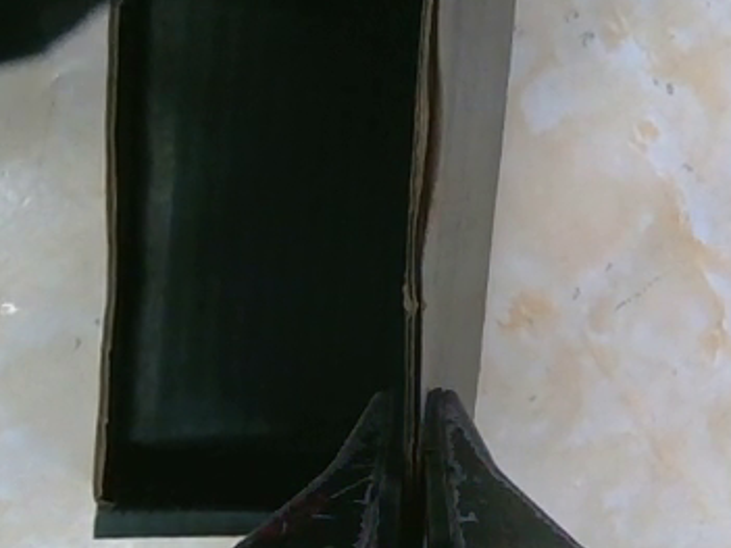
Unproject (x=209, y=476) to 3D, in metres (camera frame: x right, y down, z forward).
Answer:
(-0.037, 0.049, 0.219)

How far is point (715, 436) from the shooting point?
0.26 meters

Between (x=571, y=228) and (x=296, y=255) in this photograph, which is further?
(x=571, y=228)

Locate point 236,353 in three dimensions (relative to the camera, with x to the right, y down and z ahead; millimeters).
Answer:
(-30, 19, 218)

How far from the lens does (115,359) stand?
0.707 feet

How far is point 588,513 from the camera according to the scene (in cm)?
25.1

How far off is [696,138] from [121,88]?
0.492 feet

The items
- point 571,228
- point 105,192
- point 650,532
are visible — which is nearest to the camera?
point 105,192

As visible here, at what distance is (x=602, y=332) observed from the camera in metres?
0.24

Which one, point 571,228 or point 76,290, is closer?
point 76,290

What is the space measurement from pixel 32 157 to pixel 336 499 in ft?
0.45

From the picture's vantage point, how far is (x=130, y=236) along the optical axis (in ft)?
0.70

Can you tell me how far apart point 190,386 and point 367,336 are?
44 mm

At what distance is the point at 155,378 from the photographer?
0.712 feet

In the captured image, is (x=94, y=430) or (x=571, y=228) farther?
(x=571, y=228)

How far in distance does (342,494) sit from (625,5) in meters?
0.18

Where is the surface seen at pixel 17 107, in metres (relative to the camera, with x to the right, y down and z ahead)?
(-0.075, -0.036, 0.201)

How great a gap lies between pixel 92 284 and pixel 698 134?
16.2 cm

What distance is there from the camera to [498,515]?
0.301ft

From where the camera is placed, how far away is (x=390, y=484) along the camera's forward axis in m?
0.10

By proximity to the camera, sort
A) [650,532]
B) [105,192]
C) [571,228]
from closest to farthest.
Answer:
1. [105,192]
2. [571,228]
3. [650,532]

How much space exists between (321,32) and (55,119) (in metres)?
0.06

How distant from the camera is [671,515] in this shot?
258 millimetres
